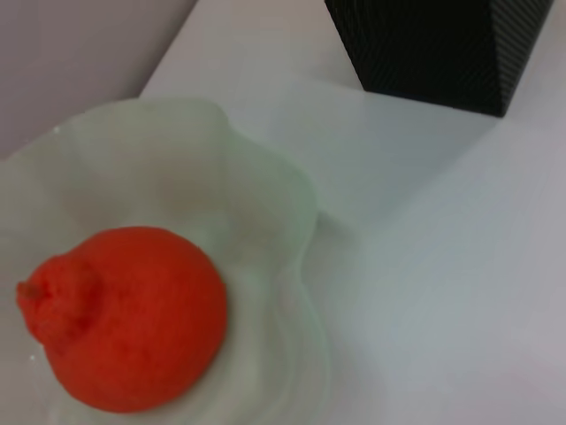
Work out how far the orange near (125, 330) is from the pale green fruit plate near (266, 186). Give it in centimeters.

8.4

For my depth test, please say which of the surface at (216, 57) and the orange near (125, 330) is the farther object.

surface at (216, 57)

what is distance of the pale green fruit plate near (266, 186) to the camera
Give it in centimeters.

23.8

What is the direct line distance between the surface at (375, 279) and the surface at (452, 73)? Give it in centimeters.

9.6

Give me the range from the camera to the surface at (501, 89). Give it in centimeters.

23.0

